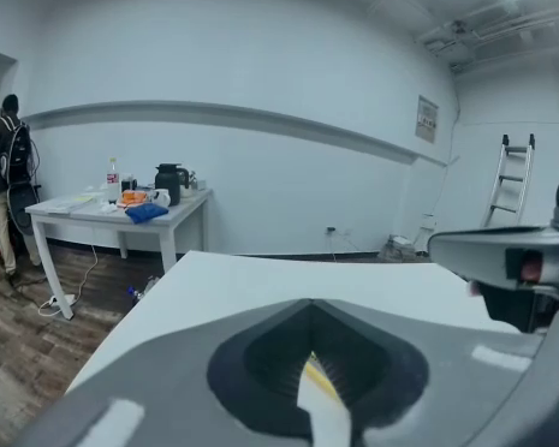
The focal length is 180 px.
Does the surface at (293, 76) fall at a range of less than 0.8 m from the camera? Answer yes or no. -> no
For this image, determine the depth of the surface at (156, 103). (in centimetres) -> 130.8 cm
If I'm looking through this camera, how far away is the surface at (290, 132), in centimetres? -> 156.6 cm
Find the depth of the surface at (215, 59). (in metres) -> 1.200 m
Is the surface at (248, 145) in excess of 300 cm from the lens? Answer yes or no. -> no
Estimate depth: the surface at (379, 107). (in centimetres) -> 146.6 cm
